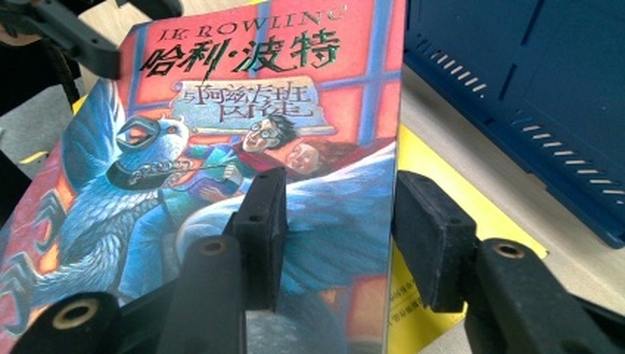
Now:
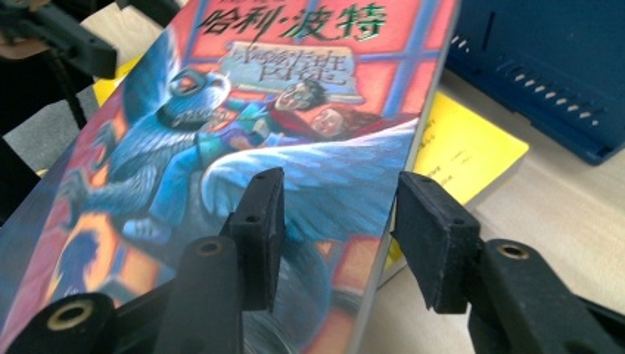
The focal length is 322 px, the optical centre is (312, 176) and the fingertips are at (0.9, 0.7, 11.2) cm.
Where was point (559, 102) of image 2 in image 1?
[582, 172]
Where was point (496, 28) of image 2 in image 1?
[515, 80]
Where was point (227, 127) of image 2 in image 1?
[194, 178]
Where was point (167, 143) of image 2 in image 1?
[126, 206]
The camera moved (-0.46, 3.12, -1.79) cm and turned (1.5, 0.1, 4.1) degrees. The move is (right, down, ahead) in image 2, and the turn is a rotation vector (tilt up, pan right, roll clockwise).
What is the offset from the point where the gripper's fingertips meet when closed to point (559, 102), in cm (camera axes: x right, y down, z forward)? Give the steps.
Same point in image 1: (582, 172)
Lens distortion: small
Without the rotation = (582, 172) rotated by (-1.5, -0.1, -4.1) degrees = (580, 161)
Shift in y = 161 - 102 = 59 px
Pixels from centre = 161 - 176 = -15 px
Depth = (focal length * move down - pixels from centre * move ahead) / shift = (322 * 3.12 - (-15) * (-1.79)) / 59 = (1004.64 - 26.85) / 59 = 977.79 / 59 = 16.6 cm
Right of the camera = (x - centre x) * depth / focal length = (559 - 312) * 16.6 / 322 = 12.7 cm
Down from the camera = (y - centre y) * depth / focal length = (102 - 176) * 16.6 / 322 = -3.8 cm
Offset = (right, down, depth) - fingertips = (12.7, -3.8, 16.6) - (0.9, 0.7, 11.2) = (11.8, -4.5, 5.4) cm
Between the fingers? no
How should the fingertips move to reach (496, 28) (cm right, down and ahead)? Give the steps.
Same point in image 1: (515, 80)
Lens distortion: small
Without the rotation = (515, 80) rotated by (-1.5, -0.1, -4.1) degrees = (506, 75)
Shift in y = 75 - 28 = 47 px
Pixels from centre = 75 - 176 = -101 px
Depth = (focal length * move down - pixels from centre * move ahead) / shift = (322 * 3.12 - (-101) * (-1.79)) / 47 = (1004.64 - 180.79) / 47 = 823.85 / 47 = 17.5 cm
Right of the camera: about 10.2 cm
Down from the camera: about -8.1 cm
Offset = (right, down, depth) - fingertips = (10.2, -8.1, 17.5) - (0.9, 0.7, 11.2) = (9.3, -8.8, 6.3) cm
Between the fingers? no
